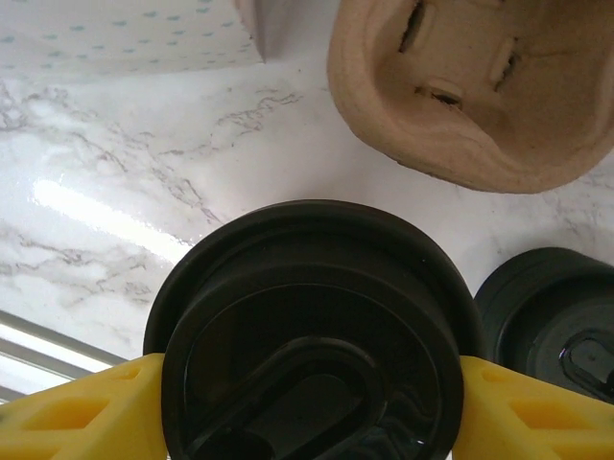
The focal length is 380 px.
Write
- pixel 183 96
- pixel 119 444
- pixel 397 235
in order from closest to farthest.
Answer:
pixel 119 444 < pixel 397 235 < pixel 183 96

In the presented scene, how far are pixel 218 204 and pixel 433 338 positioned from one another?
144 millimetres

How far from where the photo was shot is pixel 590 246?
8.65 inches

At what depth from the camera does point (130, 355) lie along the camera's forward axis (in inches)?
8.50

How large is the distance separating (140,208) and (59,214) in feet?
0.14

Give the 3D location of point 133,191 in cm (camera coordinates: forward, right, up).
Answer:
(19.3, -8.9, 2.1)

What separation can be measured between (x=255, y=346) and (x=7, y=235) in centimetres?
18.3

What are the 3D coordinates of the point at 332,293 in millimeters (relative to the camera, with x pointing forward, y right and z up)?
(82, 5, -13)

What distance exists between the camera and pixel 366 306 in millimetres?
81

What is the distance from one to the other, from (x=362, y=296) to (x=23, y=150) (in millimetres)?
192

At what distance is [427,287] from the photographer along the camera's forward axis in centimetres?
9.2

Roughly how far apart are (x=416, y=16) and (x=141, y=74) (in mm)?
127

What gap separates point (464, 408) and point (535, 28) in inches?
5.93

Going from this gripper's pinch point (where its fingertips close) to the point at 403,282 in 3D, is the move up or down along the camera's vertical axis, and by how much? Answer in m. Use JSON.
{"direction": "up", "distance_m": 0.025}

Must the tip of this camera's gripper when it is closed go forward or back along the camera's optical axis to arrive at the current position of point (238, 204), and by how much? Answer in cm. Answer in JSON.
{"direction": "forward", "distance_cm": 10.5}

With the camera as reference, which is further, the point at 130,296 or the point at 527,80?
the point at 130,296

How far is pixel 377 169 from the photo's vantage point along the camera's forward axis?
0.20m

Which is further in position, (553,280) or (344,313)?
(553,280)

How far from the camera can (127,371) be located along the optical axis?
0.08 metres

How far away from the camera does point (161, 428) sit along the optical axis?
0.284 feet

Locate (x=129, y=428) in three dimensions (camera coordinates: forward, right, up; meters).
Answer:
(0.072, -0.034, -0.038)

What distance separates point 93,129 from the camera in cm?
18.5

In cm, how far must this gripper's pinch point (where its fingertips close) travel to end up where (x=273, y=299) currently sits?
2.5

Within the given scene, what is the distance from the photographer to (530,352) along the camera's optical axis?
0.594 ft

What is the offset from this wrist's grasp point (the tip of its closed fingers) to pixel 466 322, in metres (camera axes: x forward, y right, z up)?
(0.000, 0.039, 0.013)

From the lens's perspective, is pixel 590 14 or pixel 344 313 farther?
pixel 590 14

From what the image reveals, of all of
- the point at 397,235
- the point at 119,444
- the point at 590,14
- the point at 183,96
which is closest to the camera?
the point at 119,444
